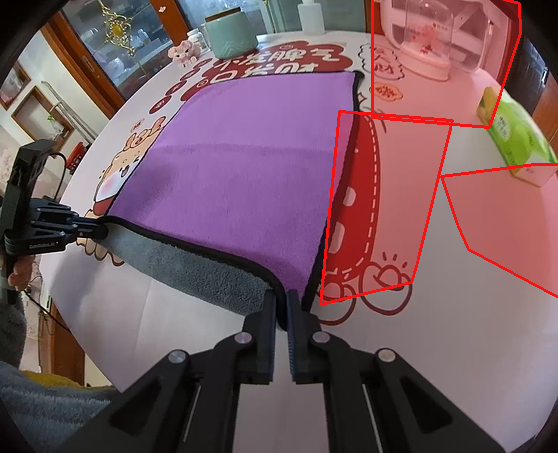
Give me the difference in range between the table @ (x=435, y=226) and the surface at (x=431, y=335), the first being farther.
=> 2.8 cm
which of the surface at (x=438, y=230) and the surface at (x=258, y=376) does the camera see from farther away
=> the surface at (x=438, y=230)
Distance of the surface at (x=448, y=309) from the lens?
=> 12.1 cm
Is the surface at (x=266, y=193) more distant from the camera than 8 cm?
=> yep
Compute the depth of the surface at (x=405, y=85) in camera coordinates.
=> 22.1 cm
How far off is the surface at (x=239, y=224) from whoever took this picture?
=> 17.9 cm
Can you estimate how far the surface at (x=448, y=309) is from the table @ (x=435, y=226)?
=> 7.0 cm
